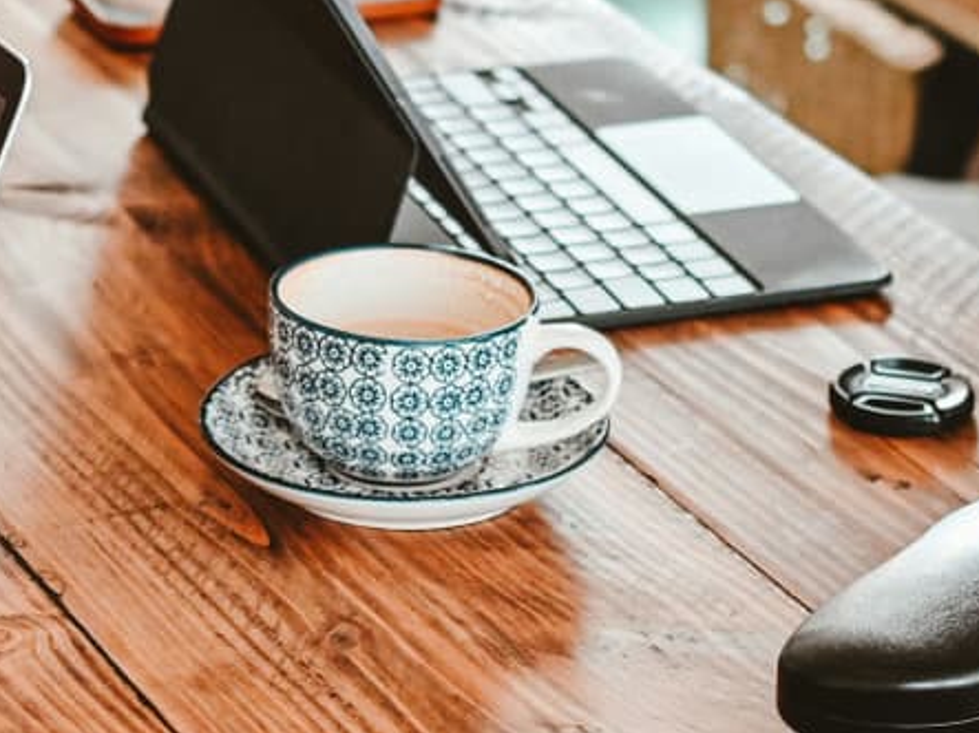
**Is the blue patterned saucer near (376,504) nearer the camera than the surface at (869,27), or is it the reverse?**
blue patterned saucer near (376,504)

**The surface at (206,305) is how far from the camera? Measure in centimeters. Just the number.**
170.5

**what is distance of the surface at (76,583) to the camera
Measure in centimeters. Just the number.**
150.3

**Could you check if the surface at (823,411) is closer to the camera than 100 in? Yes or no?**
yes

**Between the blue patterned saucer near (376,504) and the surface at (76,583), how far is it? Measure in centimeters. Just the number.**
10.6

